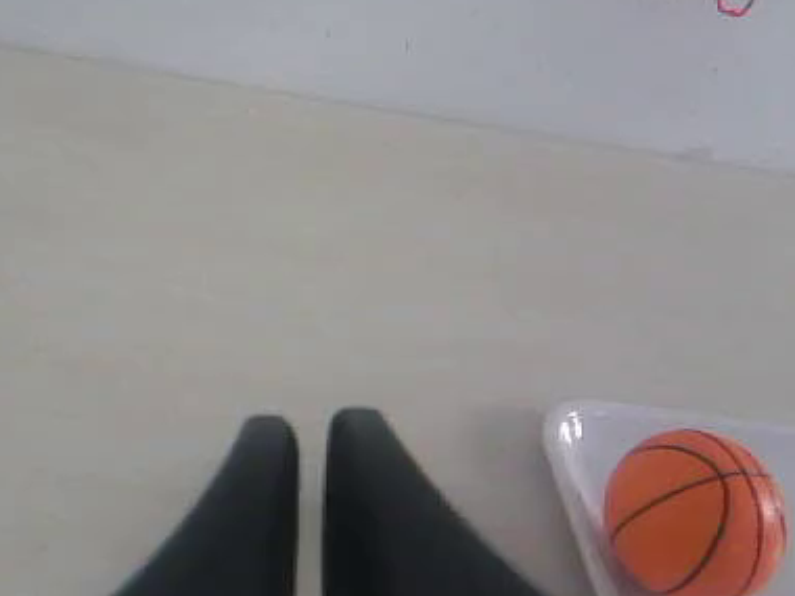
Taken left-right from the claw, the ball @ (693,517) is located 12.6 centimeters to the right.
The forward distance from the fingertips along the gripper's axis to the ball @ (693,517) is 19.4 centimeters.
